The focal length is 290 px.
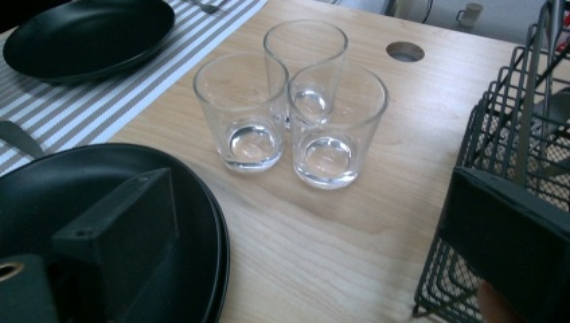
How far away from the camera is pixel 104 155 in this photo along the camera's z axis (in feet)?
0.808

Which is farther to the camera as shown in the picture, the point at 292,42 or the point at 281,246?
the point at 292,42

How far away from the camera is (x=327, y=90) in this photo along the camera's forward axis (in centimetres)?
25.6

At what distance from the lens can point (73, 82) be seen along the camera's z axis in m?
0.362

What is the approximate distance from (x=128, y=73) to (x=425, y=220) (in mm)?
378

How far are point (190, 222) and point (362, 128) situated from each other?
0.465ft

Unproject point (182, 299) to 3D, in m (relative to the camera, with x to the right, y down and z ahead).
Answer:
(-0.065, 0.088, 0.185)

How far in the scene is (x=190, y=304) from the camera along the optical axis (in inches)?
6.98

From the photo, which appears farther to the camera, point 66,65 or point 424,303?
point 66,65

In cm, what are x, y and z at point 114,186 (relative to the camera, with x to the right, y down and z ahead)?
(-14.3, 2.1, 24.6)

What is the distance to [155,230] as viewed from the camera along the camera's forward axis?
0.076 metres

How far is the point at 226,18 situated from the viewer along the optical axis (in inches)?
17.87

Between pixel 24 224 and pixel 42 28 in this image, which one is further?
pixel 42 28

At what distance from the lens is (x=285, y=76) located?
0.742ft

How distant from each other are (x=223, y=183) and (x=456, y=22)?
6.365 feet

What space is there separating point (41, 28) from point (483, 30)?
1.991 m

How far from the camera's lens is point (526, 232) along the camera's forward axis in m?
0.063

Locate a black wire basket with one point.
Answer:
[518,135]
